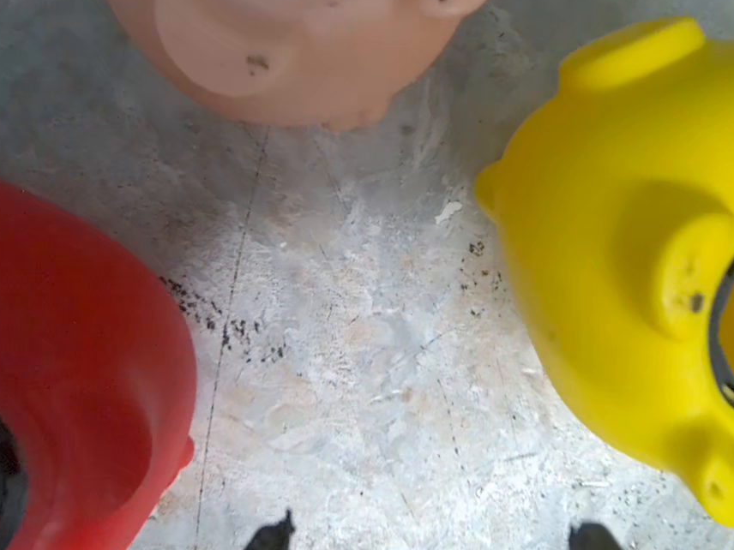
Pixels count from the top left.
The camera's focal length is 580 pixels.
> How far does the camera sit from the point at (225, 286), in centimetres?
21.7 cm.
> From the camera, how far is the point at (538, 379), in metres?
0.222 m.
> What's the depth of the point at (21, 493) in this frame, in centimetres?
13.1 cm.
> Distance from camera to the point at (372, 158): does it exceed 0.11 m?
Yep.
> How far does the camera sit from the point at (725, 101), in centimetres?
12.4 cm.
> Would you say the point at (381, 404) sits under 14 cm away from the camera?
Nope.
